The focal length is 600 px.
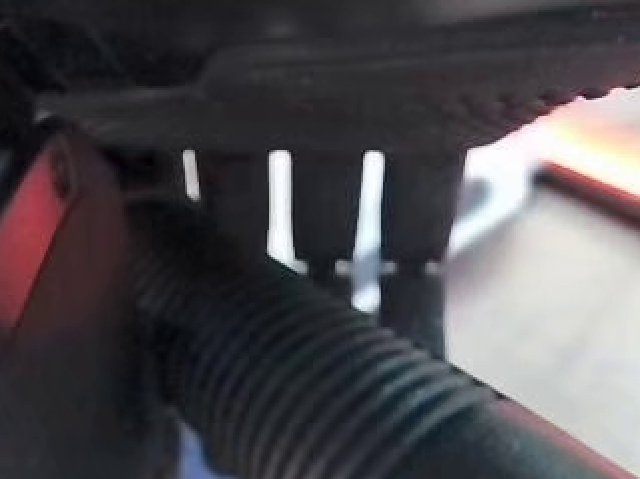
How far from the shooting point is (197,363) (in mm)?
80

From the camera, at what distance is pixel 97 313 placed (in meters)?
0.07

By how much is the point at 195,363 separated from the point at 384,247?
0.158 ft

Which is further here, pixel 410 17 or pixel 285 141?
pixel 285 141

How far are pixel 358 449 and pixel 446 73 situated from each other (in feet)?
0.13

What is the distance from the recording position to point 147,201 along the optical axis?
0.10m

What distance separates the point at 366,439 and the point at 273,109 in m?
0.04

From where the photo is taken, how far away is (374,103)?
0.07 meters

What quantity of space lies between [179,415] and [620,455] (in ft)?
1.71

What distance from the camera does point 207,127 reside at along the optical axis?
0.07 meters

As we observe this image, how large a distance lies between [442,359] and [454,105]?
0.03m

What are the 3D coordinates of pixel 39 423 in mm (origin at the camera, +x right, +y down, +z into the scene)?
(-31, 20, 61)

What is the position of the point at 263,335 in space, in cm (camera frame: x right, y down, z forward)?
(-0.7, 1.3, 8.0)

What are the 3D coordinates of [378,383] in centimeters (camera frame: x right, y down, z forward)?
(0.7, 1.7, 7.1)

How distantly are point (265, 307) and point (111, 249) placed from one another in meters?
0.02

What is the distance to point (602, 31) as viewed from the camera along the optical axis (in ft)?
0.21

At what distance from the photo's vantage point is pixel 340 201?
0.11 metres

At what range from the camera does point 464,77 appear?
2.61 inches

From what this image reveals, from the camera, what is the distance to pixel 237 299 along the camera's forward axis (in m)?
0.09
